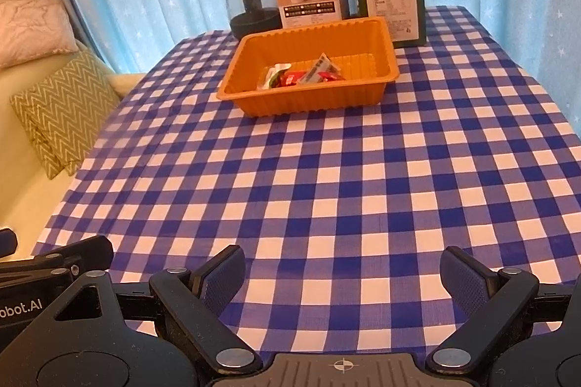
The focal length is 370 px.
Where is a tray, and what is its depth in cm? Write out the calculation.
Location: (312, 101)
Edge pixels: (222, 78), (396, 57)
Size in pixels = √((396 − 222)² + (78 − 57)²) = 175 px
True size ≈ 27.6 cm
Depth = focal length × true size ÷ size in pixels = 370 × 27.6 ÷ 175 = 58.4 cm
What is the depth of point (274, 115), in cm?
58.1
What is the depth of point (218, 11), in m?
1.152
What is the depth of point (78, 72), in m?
1.163
